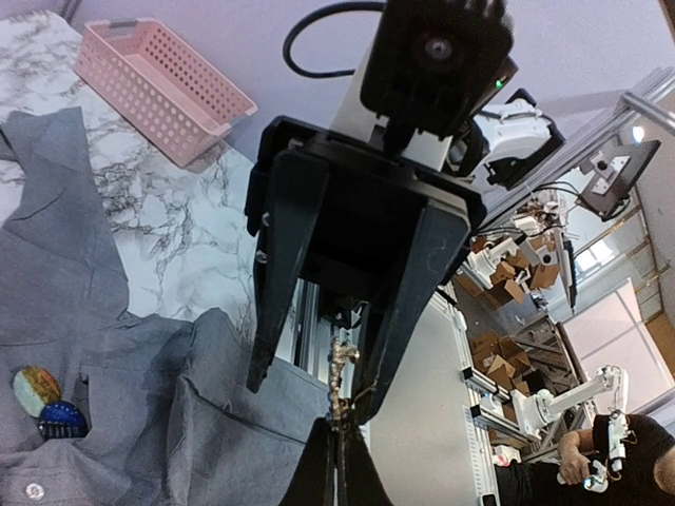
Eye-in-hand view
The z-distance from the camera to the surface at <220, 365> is 0.35 m.
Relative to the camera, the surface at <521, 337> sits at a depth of 3.42 m.
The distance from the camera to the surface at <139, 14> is 0.54 m.
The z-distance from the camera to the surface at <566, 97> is 0.60 m.
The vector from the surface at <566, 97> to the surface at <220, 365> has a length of 0.79 m.
